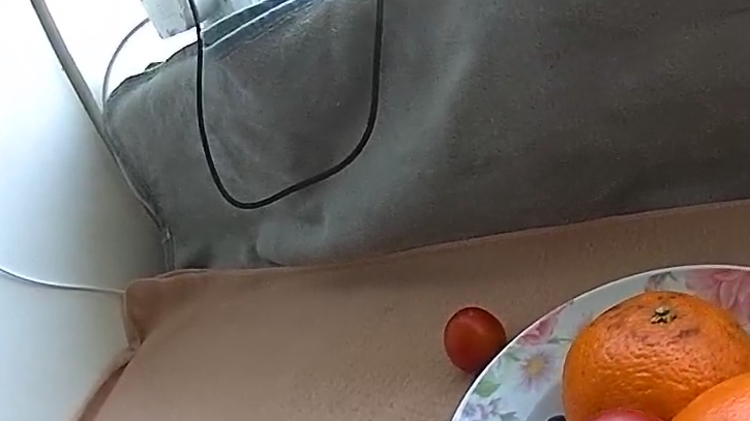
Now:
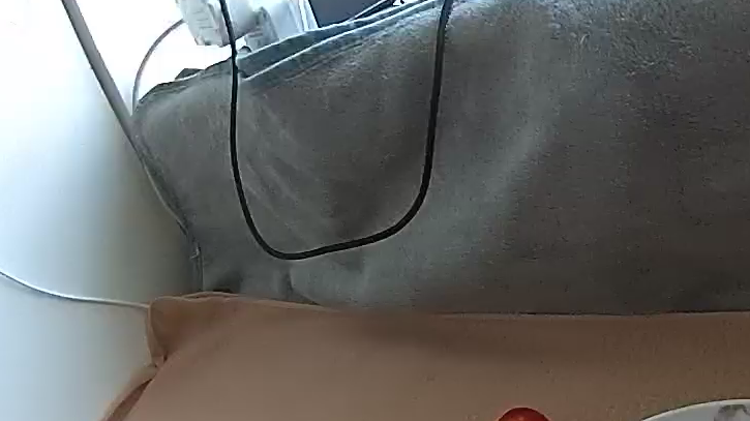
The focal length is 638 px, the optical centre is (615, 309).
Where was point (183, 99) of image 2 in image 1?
[151, 86]
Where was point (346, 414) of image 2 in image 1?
[312, 352]
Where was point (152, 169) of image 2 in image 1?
[123, 159]
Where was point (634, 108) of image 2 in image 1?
[548, 20]
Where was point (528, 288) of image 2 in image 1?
[471, 207]
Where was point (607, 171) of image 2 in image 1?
[531, 80]
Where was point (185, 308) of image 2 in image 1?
[158, 289]
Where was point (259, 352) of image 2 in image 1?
[230, 317]
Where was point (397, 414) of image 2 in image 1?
[360, 343]
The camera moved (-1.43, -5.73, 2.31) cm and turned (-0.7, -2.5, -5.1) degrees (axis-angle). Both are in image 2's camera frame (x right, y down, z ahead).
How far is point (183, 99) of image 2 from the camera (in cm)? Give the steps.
In image 1: (151, 86)
Lens distortion: too large to triangulate
Depth by eye ≈ 36.6 cm
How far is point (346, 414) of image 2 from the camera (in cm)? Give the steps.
In image 1: (312, 352)
Lens distortion: too large to triangulate
Depth by eye ≈ 35.8 cm
